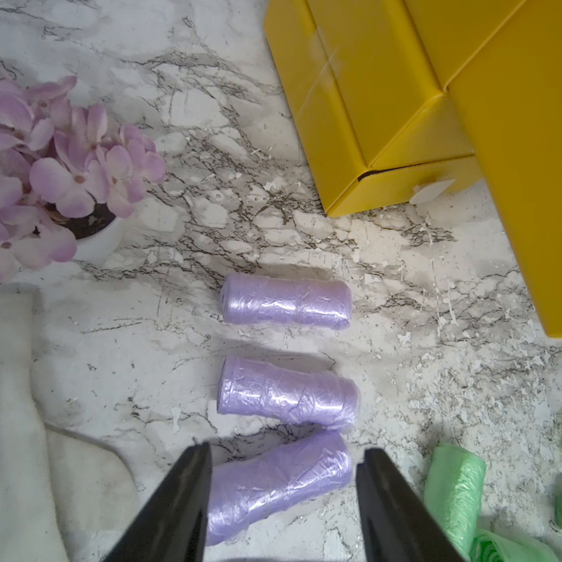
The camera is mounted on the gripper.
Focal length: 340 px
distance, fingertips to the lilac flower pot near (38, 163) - 15.2 cm
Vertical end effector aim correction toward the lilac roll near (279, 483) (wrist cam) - down
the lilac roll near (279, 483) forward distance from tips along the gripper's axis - 7.5 cm
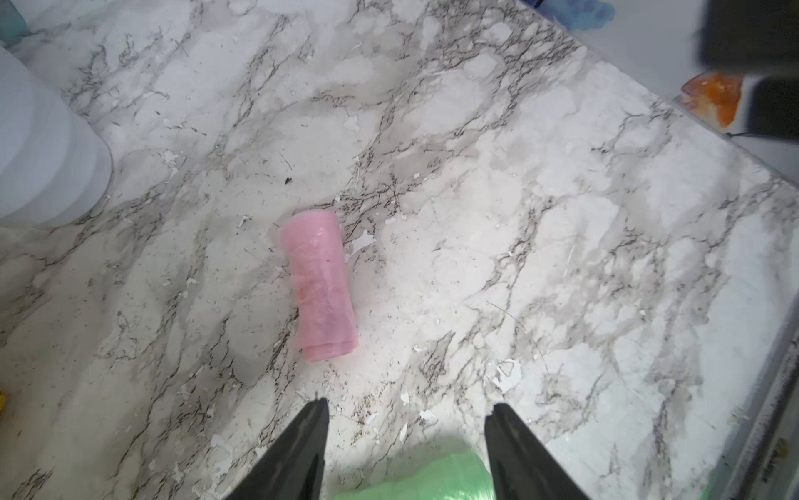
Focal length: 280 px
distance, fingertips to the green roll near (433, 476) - 13.2 cm
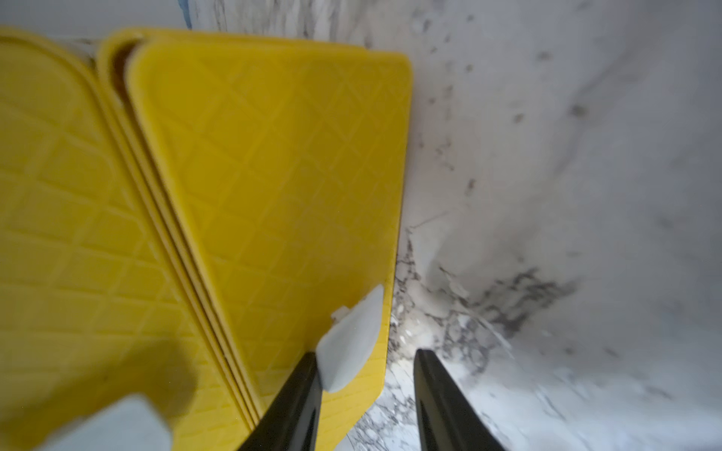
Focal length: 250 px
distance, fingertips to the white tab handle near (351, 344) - 0.9 cm
